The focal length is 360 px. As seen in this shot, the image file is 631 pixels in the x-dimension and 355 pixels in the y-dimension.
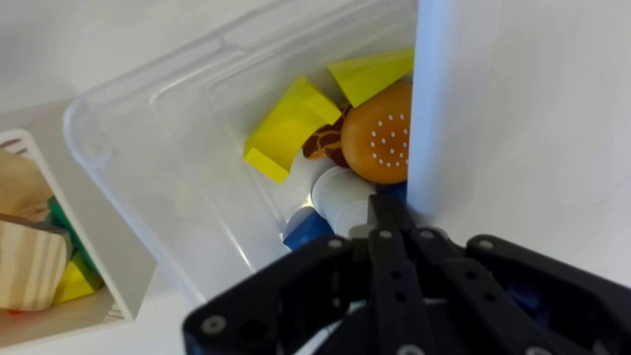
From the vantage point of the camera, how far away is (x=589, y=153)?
29.6cm

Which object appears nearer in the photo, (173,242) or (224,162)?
(224,162)

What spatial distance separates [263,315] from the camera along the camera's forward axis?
0.089 m

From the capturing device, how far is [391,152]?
9.27 inches

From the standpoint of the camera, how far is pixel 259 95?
0.780 ft

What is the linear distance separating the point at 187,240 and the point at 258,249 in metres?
0.054

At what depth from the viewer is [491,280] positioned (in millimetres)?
95

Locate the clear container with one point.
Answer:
(182, 197)

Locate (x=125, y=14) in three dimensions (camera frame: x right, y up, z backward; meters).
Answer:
(-0.111, 0.095, -0.208)

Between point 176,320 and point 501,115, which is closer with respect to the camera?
point 501,115

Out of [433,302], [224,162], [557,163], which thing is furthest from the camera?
[557,163]

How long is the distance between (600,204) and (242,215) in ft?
1.024

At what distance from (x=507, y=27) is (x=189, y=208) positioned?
0.254m

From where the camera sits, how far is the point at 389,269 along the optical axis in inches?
3.92

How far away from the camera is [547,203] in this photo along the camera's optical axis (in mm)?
312

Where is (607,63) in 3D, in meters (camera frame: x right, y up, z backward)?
(0.210, 0.084, -0.264)

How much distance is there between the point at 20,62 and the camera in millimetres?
211

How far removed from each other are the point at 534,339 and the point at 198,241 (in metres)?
0.247

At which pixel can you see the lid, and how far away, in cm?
[517,124], 27.5 cm
